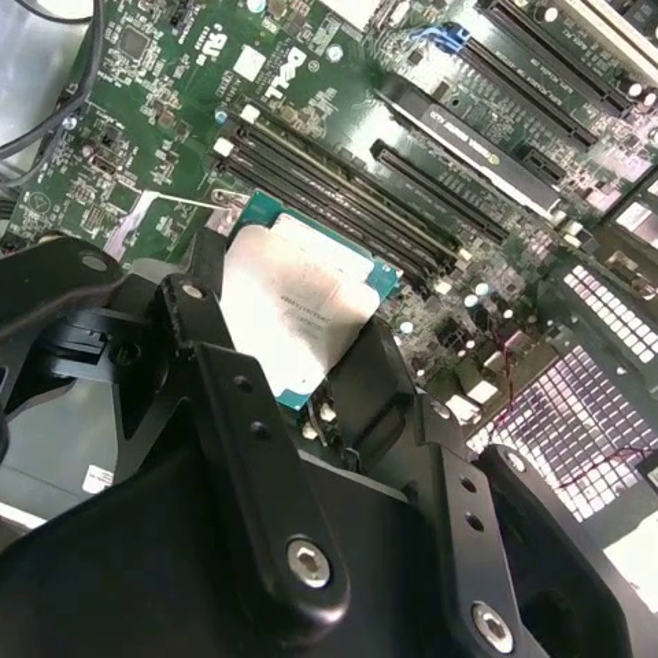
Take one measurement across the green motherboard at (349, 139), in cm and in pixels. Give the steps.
Physical span ~ 28.3 cm
Edges: (103, 58), (596, 222)
Span in pixels = sqrt((596 - 103)**2 + (222 - 58)**2) = 520 px
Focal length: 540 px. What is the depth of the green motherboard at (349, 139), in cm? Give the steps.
Distance = focal length * physical span / span in pixels = 540 * 28.3 / 520 = 29.4 cm
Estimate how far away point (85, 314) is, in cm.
9.9
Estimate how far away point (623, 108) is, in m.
0.264
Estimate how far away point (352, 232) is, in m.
0.312
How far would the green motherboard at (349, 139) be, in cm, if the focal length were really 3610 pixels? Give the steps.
Distance = focal length * physical span / span in pixels = 3610 * 28.3 / 520 = 196.5 cm
